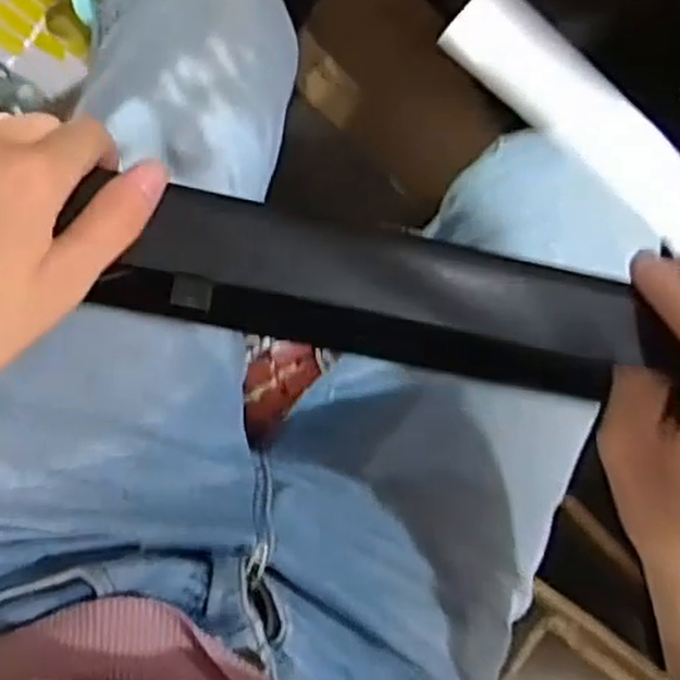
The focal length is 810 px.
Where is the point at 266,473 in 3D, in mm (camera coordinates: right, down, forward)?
(-46, 78, 489)

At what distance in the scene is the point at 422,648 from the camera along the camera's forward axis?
46.4cm

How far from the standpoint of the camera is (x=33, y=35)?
92.8 centimetres

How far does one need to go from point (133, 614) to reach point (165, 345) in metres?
0.143

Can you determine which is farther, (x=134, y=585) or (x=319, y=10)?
(x=319, y=10)

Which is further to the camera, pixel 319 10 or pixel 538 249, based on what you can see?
pixel 319 10

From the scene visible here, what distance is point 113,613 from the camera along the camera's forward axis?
1.246 feet

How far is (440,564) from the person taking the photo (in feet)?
1.560

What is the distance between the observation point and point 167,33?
17.44 inches

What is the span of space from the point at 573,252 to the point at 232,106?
21.5cm

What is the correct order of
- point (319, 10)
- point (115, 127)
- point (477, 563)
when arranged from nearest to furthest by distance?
point (115, 127)
point (477, 563)
point (319, 10)

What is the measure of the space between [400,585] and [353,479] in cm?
6.0

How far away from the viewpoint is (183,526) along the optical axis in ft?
1.400

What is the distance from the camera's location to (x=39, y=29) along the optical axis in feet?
3.052

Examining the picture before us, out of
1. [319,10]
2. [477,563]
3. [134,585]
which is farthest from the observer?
[319,10]

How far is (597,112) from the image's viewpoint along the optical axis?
0.900 feet

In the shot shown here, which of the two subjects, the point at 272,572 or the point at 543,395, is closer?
the point at 272,572

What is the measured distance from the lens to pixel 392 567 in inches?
18.37

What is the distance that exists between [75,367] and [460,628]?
0.255m

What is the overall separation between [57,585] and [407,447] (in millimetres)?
205

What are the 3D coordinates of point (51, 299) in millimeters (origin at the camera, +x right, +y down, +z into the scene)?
(-97, -13, 262)

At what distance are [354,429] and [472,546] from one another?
9.0 cm

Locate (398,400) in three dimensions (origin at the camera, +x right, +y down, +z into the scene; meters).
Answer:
(0.032, 0.034, 0.490)
